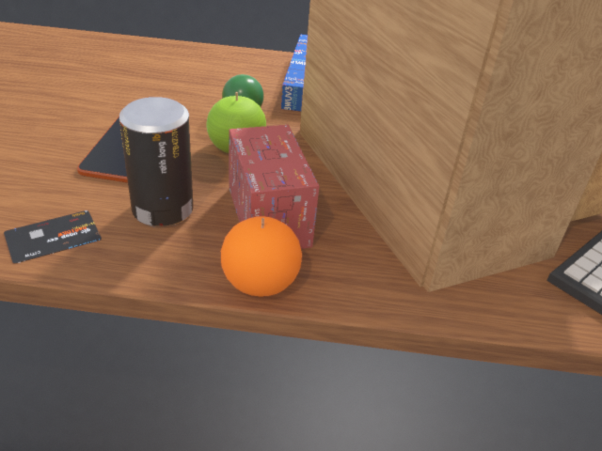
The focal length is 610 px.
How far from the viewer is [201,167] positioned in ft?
2.394

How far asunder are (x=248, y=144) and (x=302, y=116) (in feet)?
0.589

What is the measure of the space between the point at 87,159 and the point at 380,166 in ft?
1.136

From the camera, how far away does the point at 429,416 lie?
49.25 inches

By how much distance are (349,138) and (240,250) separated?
216 mm

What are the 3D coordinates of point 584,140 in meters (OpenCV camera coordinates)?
(0.252, -0.076, 0.542)

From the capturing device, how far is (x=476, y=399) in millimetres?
1292

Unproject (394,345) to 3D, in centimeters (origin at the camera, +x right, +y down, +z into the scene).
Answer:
(8.7, 11.2, 56.5)

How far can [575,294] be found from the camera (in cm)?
59.7

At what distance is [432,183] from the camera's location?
1.779 feet

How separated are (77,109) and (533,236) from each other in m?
0.598

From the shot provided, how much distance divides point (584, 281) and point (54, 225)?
0.538 metres

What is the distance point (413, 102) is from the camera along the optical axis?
21.43 inches

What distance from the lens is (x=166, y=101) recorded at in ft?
1.967

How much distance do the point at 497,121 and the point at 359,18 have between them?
0.198 m

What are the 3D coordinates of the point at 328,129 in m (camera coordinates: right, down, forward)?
(0.033, -0.115, 0.721)

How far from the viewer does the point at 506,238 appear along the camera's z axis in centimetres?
58.9

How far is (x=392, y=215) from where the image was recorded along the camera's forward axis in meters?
0.620
